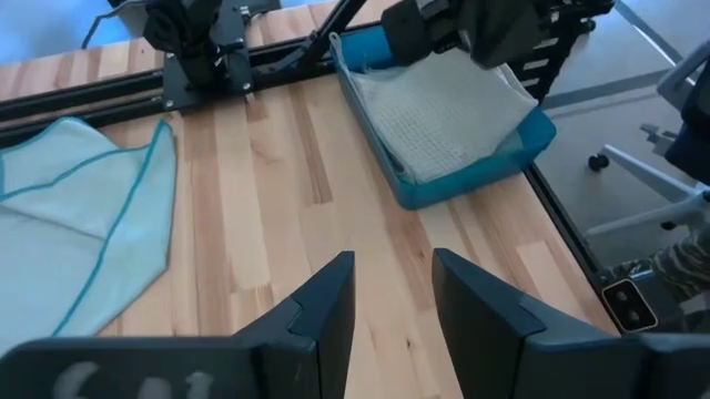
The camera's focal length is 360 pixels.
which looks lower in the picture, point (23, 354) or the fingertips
Point (23, 354)
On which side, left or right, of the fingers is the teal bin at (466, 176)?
Right
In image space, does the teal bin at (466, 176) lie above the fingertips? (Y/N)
Y
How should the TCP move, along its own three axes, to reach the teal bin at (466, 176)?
Right: 4.1 inches, then down: 1.9 inches, then forward: 10.9 inches
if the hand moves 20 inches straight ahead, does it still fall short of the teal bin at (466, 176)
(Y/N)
N
